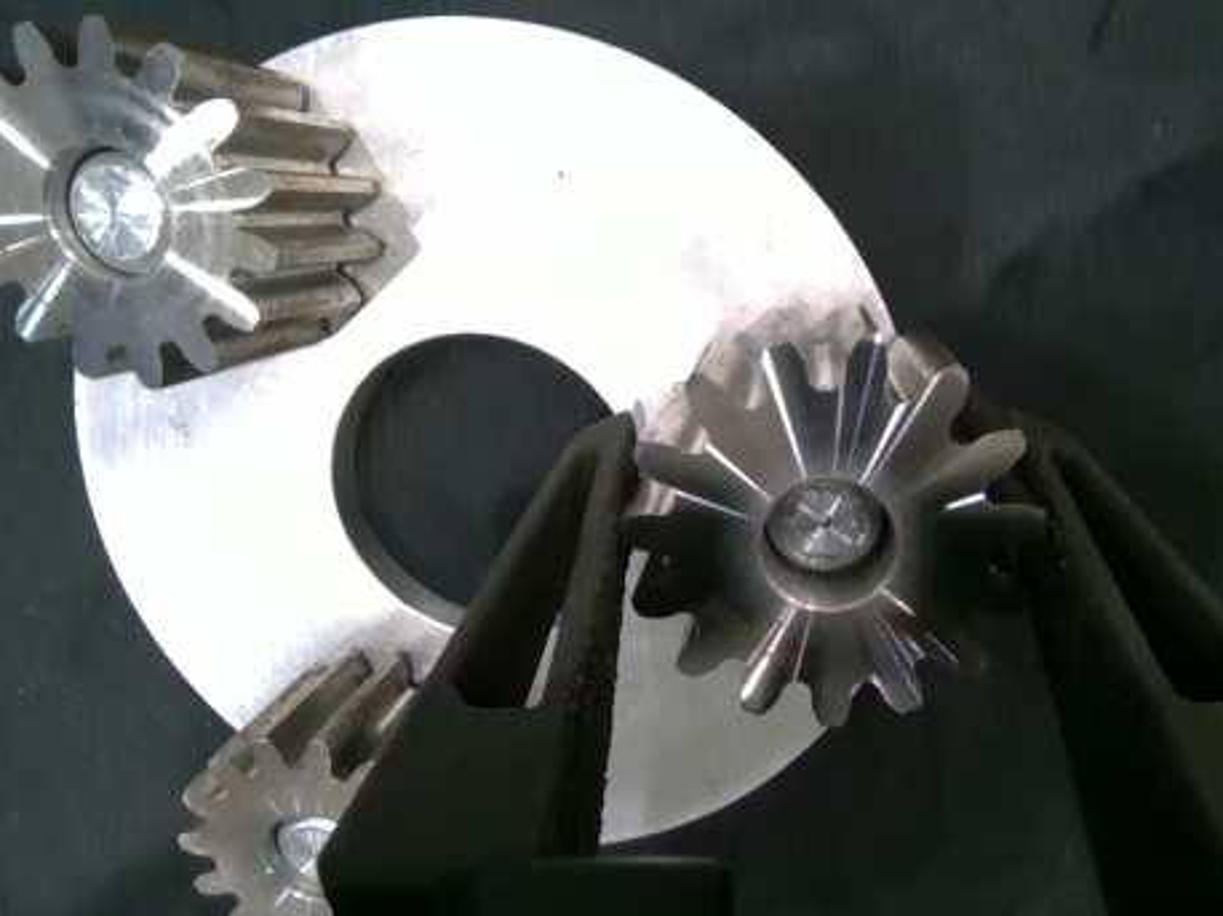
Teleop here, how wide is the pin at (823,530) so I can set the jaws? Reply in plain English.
That'd be about 13 mm.
